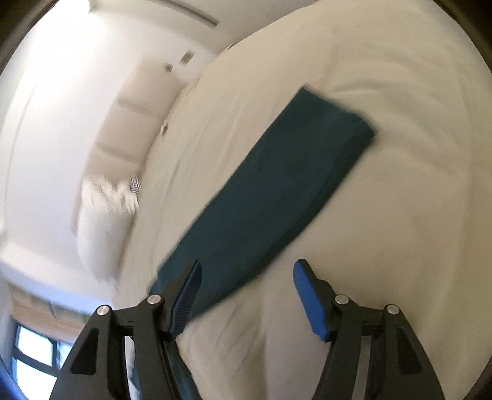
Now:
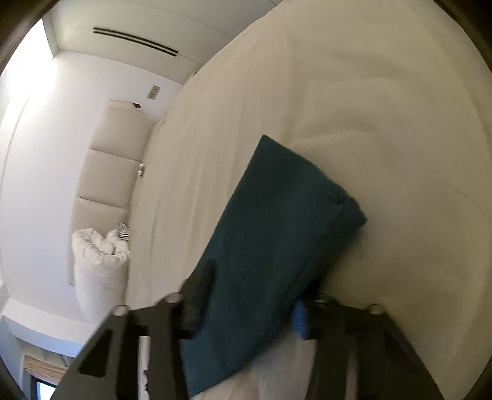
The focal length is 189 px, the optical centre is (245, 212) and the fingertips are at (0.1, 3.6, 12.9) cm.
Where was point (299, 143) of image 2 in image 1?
[330, 93]
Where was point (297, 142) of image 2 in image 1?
[329, 92]
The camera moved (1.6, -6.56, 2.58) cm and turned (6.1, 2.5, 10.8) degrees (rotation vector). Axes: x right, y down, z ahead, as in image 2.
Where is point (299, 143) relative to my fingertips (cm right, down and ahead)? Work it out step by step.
Same point in image 1: (330, 93)
Lens distortion: too large to triangulate
Depth by eye ≈ 15.5 cm
Right of the camera ≈ 4.7 cm
Down from the camera ≈ -6.1 cm
Offset = (right, down, depth) - fingertips = (4.7, -6.1, 15.5) - (0.1, 3.6, 12.9) = (4.6, -9.7, 2.6) cm
If I closed now, would that point be between the fingertips? no
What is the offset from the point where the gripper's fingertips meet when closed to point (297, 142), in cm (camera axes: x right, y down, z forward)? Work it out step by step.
Same point in image 1: (329, 92)
Lens distortion: too large to triangulate
Depth by eye ≈ 15.7 cm
Right of the camera ≈ 4.6 cm
Down from the camera ≈ -6.3 cm
Offset = (right, down, depth) - fingertips = (4.6, -6.3, 15.7) - (0.1, 3.6, 12.9) = (4.5, -9.9, 2.8) cm
If I closed now, would that point be between the fingertips? no
